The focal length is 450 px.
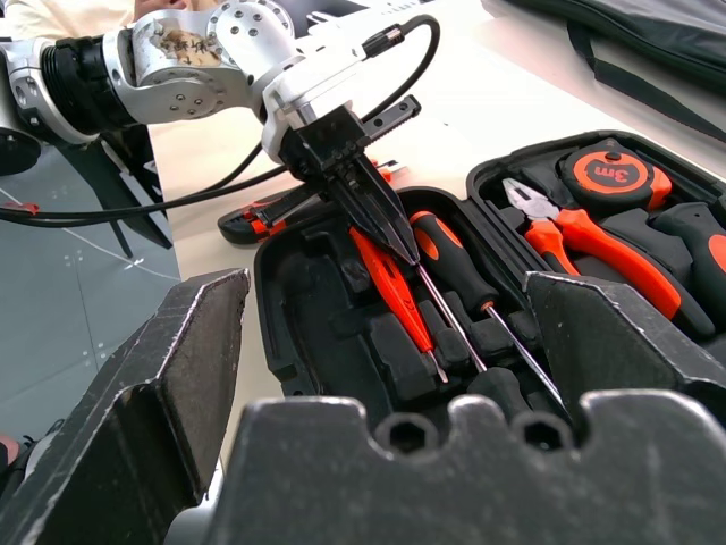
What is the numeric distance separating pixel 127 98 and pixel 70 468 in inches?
11.57

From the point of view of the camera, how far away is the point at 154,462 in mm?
61

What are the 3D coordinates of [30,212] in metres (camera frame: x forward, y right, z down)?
(0.311, -0.227, -0.038)

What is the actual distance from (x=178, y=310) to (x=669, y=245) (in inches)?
10.70

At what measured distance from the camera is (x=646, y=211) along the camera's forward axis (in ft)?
0.93

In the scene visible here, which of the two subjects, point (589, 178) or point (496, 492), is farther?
point (589, 178)

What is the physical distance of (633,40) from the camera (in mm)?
446

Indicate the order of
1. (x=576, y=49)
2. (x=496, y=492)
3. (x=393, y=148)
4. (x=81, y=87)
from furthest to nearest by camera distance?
(x=576, y=49), (x=393, y=148), (x=81, y=87), (x=496, y=492)

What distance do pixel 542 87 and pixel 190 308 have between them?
1.518 feet

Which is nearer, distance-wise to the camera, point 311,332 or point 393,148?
point 311,332

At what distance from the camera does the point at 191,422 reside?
0.07m

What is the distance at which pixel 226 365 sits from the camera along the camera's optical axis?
0.271ft

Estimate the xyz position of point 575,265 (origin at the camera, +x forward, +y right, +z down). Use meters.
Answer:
(0.258, 0.124, -0.002)

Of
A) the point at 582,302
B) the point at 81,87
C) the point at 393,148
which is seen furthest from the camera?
the point at 393,148

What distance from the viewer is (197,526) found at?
0.198 ft

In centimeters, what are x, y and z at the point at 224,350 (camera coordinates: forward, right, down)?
(8.3, -2.4, 1.5)

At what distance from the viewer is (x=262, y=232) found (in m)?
0.33

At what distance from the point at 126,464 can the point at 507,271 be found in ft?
0.74

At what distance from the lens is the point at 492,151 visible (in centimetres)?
37.7

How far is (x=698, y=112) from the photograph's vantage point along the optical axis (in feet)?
1.22

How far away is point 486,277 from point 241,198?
0.22m

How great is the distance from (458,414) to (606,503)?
0.02 meters

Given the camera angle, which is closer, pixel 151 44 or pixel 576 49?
pixel 151 44
